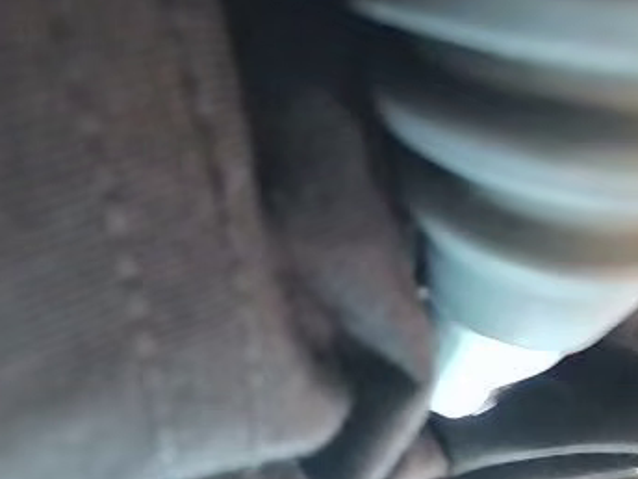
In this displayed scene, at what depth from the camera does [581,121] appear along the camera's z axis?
61mm

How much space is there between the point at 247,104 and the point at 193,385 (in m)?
0.030

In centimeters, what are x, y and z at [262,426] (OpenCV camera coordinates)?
(-0.7, 2.1, 6.3)

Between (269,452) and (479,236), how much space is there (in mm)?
36

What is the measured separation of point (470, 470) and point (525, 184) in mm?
64

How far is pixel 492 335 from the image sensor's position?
7.9cm

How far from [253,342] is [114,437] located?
17 mm

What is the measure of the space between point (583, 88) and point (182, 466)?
0.059 m

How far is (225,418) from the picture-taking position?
6.1cm

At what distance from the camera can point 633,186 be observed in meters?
0.063

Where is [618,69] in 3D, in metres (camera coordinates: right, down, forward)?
(0.029, -0.016, 0.057)

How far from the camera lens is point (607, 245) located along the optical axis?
0.069m

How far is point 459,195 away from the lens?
69 mm

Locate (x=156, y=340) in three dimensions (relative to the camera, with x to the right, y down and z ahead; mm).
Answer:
(-16, 10, 55)

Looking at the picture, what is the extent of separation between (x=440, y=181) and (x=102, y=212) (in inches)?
1.57

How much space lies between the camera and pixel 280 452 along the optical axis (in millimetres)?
67

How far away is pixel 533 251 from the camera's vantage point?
0.226 feet

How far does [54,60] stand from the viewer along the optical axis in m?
0.047
